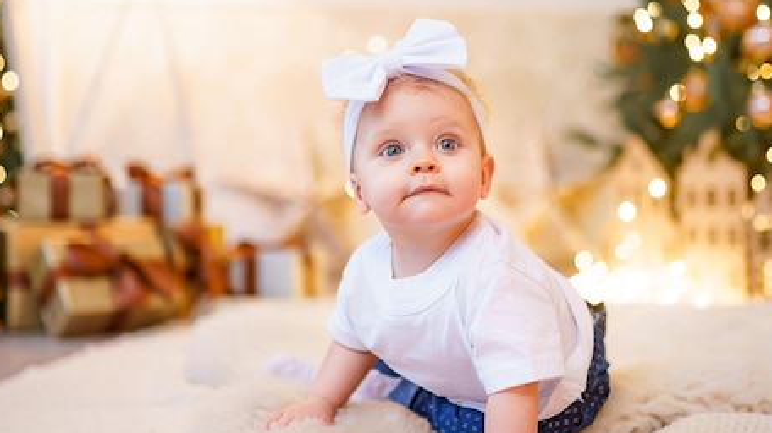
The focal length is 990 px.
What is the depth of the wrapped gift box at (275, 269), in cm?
288.3
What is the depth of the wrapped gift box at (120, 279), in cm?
240.8
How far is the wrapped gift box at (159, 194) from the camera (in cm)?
273.6
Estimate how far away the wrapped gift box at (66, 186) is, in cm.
250.4
